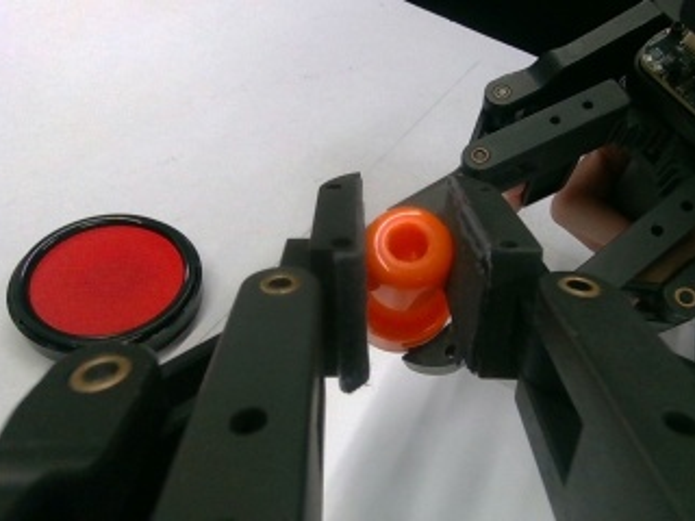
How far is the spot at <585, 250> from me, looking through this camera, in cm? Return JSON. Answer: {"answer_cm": 26.9}
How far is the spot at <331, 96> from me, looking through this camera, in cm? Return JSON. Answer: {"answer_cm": 32.6}
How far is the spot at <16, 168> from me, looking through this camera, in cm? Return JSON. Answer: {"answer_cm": 23.6}
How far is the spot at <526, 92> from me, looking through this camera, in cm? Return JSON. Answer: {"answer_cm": 13.6}
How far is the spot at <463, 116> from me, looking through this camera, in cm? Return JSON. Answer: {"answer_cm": 34.0}
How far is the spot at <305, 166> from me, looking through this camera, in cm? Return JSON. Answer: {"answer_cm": 27.4}
